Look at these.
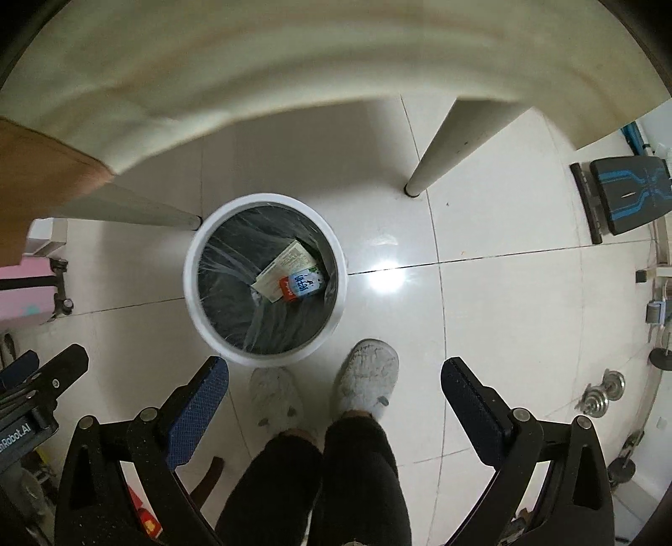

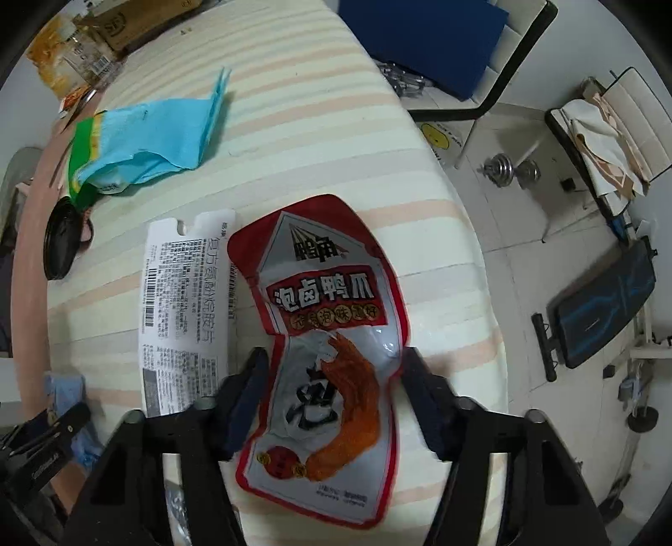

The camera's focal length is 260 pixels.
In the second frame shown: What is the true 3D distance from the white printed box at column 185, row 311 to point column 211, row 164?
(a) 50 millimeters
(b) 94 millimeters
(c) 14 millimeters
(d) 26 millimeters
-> b
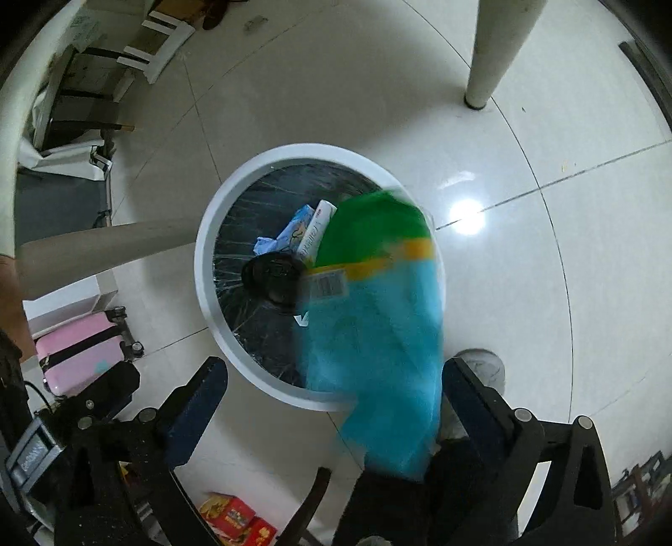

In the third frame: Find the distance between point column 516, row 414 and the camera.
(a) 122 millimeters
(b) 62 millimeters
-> b
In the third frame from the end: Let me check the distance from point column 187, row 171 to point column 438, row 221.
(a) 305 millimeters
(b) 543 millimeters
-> b
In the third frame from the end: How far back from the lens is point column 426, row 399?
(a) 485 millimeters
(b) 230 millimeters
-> a
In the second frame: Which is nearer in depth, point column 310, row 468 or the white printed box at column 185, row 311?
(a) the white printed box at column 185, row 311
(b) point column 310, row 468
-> b
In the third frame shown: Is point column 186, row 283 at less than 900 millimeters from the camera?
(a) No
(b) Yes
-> b
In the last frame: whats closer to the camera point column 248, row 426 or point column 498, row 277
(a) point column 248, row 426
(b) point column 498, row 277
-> b
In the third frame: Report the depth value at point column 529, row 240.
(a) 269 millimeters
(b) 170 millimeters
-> a
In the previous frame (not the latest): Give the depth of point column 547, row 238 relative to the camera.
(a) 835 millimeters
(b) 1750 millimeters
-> a
